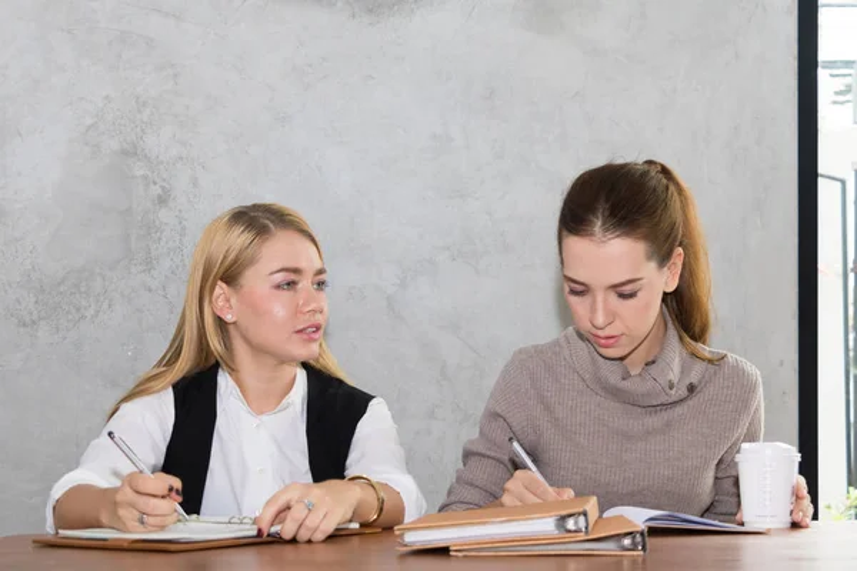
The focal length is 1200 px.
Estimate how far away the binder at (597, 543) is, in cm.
141.4
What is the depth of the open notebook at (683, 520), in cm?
164.8
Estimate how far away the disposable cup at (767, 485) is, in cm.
179.2
